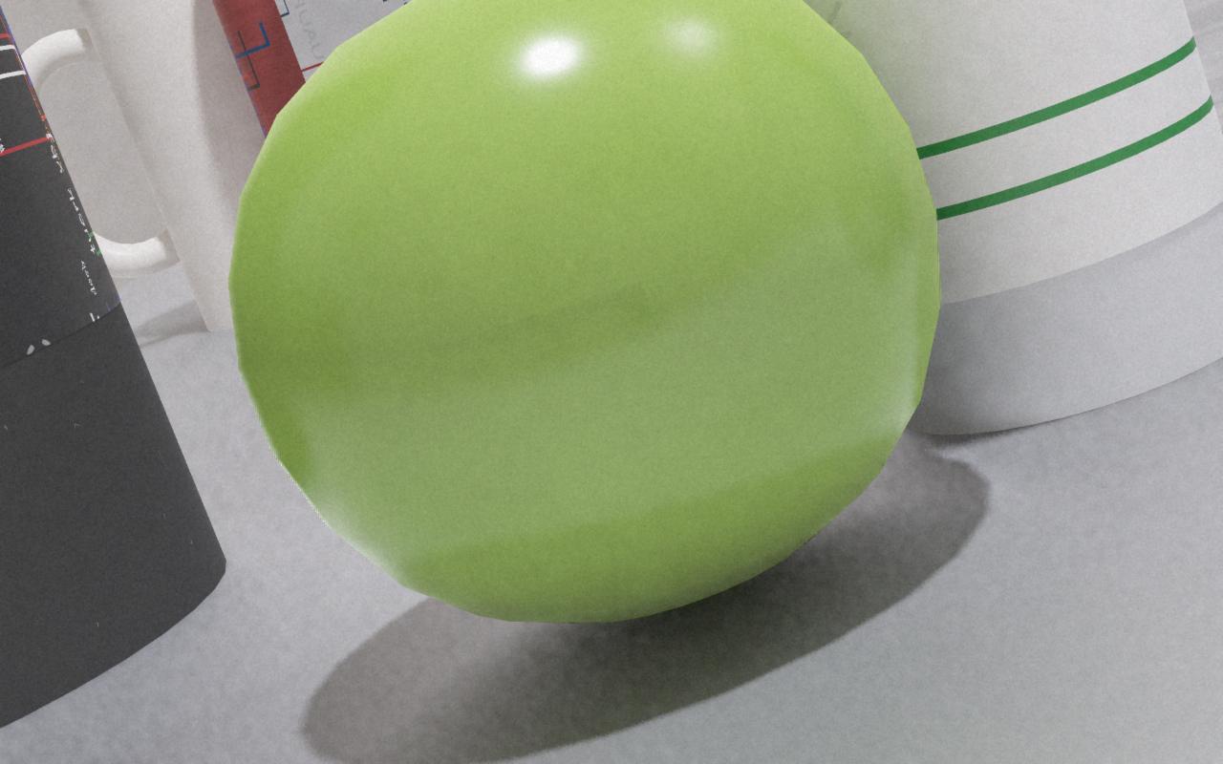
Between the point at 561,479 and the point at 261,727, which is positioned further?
the point at 261,727

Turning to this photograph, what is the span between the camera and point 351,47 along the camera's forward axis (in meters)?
0.192

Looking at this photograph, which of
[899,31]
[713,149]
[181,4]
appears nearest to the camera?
[713,149]

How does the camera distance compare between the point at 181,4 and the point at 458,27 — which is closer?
the point at 458,27

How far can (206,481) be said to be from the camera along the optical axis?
0.364m

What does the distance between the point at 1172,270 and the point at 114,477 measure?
0.440 ft

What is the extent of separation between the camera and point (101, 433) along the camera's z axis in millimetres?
266

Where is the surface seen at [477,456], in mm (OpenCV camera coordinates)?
(-11, 6, 176)

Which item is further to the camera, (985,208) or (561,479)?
(985,208)

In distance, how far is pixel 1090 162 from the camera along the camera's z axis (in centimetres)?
21.4

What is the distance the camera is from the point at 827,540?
0.208 meters

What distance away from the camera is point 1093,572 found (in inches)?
6.85

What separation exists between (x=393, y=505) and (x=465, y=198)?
2.9 cm

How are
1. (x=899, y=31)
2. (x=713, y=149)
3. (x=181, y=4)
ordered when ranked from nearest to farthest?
(x=713, y=149)
(x=899, y=31)
(x=181, y=4)

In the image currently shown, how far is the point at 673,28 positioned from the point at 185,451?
0.247 metres

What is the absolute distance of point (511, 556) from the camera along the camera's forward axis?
0.183 meters

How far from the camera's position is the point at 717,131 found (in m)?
0.175

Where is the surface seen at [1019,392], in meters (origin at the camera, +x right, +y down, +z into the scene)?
(0.043, 0.001, 0.221)

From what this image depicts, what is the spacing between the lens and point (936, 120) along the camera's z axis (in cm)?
21.5

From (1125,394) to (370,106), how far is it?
0.088 metres

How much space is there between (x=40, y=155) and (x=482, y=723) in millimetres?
119

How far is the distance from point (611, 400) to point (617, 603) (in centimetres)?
2.5

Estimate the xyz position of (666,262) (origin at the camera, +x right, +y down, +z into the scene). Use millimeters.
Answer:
(5, -10, 172)
